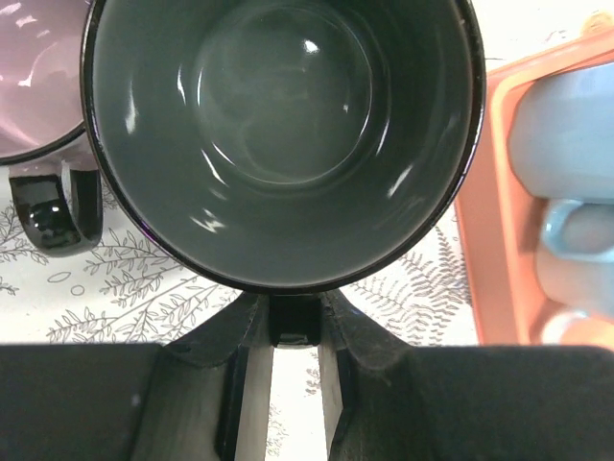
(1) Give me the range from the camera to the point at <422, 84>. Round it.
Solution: 10 cm
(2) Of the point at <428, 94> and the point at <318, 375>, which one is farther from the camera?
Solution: the point at <318, 375>
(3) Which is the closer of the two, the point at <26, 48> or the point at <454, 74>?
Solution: the point at <454, 74>
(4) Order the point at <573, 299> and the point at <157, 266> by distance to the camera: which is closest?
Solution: the point at <157, 266>
